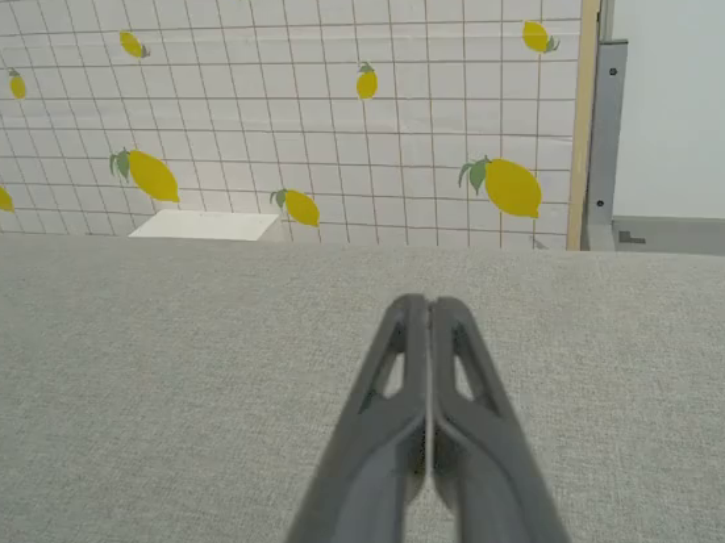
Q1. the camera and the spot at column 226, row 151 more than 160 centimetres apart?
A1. no

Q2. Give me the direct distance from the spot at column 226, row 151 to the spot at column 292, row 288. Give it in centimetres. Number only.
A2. 65.3

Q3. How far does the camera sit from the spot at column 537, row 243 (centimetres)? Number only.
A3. 93.5

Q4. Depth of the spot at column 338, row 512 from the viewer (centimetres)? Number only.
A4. 7.0

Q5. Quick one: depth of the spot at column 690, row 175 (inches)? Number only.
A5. 38.9

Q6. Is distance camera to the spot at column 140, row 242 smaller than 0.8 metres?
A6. yes

